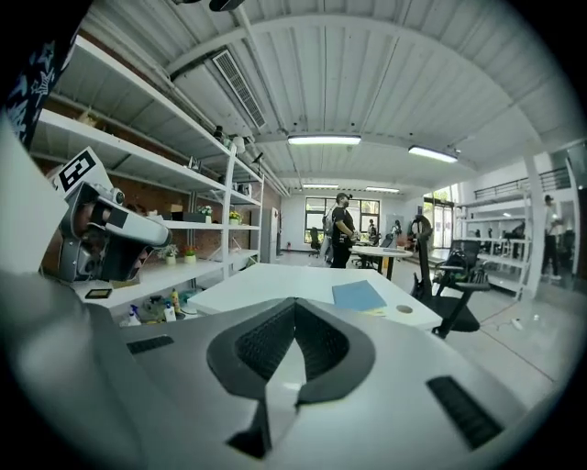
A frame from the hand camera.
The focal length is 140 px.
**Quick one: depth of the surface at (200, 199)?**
Roughly 5.6 feet.

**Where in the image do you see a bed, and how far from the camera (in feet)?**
I'd need a view that shows the bed, and this one doesn't.

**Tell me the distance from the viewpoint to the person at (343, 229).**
It's about 6.6 feet away.

